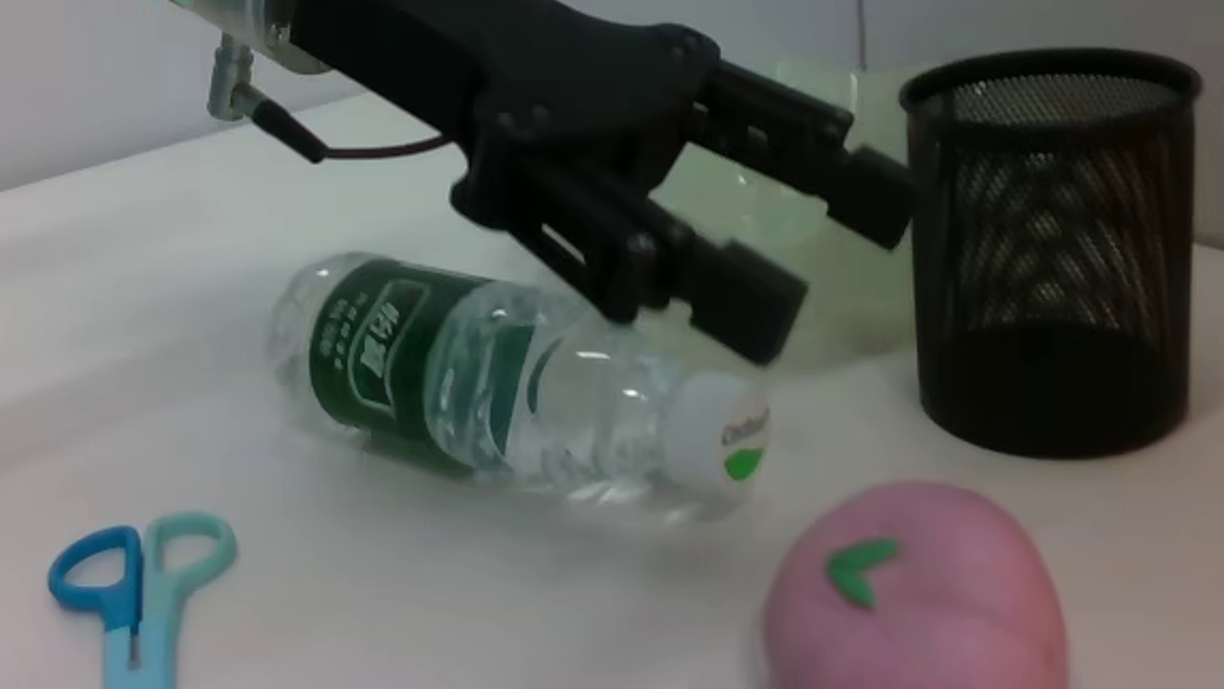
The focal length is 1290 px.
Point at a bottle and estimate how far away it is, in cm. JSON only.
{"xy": [502, 382], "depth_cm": 37.7}
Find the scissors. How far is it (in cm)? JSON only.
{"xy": [141, 609], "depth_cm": 36.3}
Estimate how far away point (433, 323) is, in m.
0.40
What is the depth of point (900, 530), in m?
0.29
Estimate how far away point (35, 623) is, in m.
0.37
